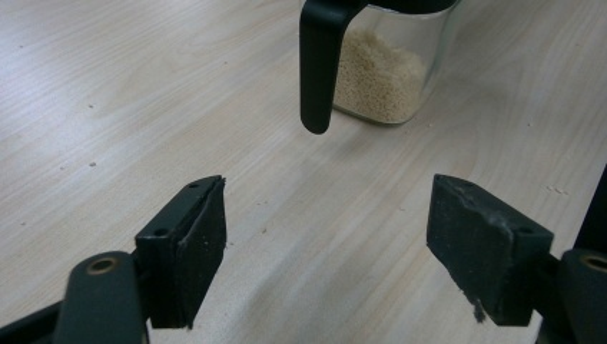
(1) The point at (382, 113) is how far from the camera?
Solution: Approx. 16.8 cm.
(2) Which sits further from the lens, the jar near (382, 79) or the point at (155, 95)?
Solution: The point at (155, 95).
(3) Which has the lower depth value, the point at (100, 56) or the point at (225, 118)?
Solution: The point at (225, 118).
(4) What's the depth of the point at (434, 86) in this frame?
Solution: Approx. 19.6 cm.
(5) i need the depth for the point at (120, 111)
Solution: Approx. 19.5 cm.
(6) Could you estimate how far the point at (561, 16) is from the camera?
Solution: Approx. 23.8 cm.
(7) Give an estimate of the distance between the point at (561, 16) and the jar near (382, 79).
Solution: Approx. 19.5 cm.
